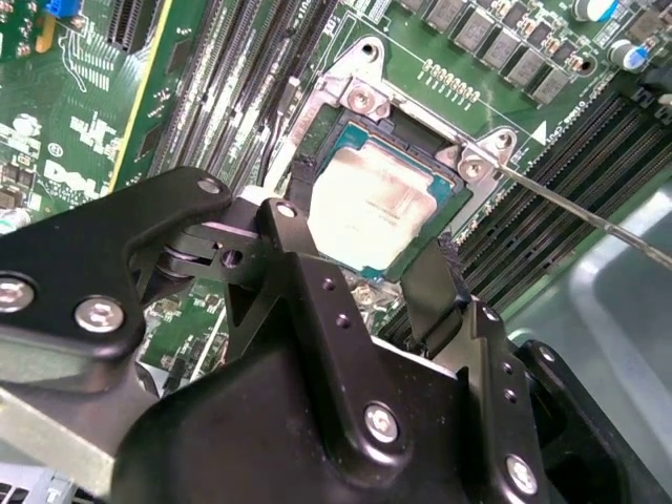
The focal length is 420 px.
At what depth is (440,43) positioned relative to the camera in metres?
0.129

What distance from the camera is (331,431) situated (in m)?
0.061

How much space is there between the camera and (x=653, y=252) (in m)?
0.090

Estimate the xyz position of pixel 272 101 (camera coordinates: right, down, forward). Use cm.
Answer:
(-2.1, -5.0, 13.9)

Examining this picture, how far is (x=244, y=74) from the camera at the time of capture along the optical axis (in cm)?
13.4

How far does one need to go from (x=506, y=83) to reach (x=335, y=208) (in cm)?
7.1

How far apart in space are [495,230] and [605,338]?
0.056 metres

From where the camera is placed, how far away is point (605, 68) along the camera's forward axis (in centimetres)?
13.1

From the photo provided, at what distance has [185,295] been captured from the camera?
0.193 meters

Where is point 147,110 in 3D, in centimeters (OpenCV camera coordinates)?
(-5.3, -4.0, 11.8)

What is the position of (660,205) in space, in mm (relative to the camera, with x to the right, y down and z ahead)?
(123, -17, 155)

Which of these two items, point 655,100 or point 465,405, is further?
point 655,100

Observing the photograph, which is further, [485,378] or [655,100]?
[655,100]

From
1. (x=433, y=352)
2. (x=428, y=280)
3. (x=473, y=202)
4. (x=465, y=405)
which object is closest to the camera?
(x=465, y=405)

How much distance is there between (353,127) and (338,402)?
0.102 metres

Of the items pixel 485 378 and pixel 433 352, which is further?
pixel 433 352

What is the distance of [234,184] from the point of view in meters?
0.157

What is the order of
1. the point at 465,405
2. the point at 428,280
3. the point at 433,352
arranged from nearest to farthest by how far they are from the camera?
the point at 465,405 → the point at 433,352 → the point at 428,280

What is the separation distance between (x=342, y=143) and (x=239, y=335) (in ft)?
0.250

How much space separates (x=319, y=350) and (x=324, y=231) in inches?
3.73

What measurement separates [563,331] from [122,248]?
0.164m

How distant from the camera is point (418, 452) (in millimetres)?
69

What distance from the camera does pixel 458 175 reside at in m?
0.150
